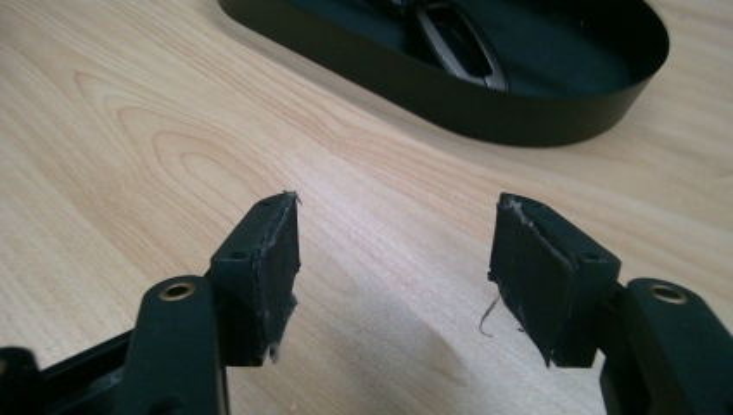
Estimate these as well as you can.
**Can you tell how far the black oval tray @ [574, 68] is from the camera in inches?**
8.7 inches.

